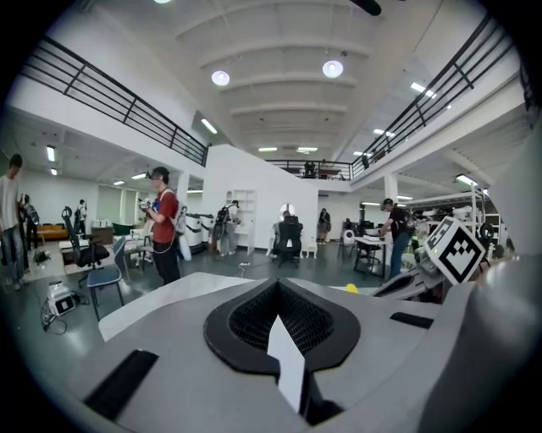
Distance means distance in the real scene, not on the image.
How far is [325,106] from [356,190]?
3821 millimetres

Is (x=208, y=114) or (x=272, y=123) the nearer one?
(x=208, y=114)

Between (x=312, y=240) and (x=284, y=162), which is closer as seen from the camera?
(x=312, y=240)

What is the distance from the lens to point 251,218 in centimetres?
380.4

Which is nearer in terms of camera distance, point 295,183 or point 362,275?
point 362,275

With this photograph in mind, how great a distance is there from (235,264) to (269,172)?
283.0 cm

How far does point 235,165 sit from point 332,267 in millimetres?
4093

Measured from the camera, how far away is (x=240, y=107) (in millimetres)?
4717

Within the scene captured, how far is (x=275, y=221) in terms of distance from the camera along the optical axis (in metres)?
3.808

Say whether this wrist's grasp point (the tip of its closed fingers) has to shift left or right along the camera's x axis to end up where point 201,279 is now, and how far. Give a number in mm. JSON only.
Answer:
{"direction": "left", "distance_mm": 410}

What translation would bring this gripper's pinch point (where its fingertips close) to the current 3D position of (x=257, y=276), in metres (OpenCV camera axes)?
(-0.317, 1.055, 2.077)

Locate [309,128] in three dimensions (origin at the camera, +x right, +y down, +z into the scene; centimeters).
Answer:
(177.0, -448.0, 572.5)

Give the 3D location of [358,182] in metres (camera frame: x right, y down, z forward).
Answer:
(3.057, -1.211, 4.139)

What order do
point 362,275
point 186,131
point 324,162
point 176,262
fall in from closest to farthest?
point 176,262 → point 362,275 → point 186,131 → point 324,162

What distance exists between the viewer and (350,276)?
7.034 feet

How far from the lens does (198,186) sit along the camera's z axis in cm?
539.1

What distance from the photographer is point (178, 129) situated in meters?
2.963

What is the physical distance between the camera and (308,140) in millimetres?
6697

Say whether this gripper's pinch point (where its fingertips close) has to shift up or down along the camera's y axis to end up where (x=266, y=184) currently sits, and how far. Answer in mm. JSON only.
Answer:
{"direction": "up", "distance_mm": 996}

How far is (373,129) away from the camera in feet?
14.451

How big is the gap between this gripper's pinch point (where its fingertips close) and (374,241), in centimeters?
248.9

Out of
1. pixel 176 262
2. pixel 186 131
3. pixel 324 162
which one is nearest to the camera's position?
pixel 176 262

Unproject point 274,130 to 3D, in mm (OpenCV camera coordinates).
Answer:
(-8, -4557, 6163)

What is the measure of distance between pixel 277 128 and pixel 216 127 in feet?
10.098

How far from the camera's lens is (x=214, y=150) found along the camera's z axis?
416.6 cm

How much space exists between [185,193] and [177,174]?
0.765 metres

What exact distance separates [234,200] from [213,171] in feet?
4.923
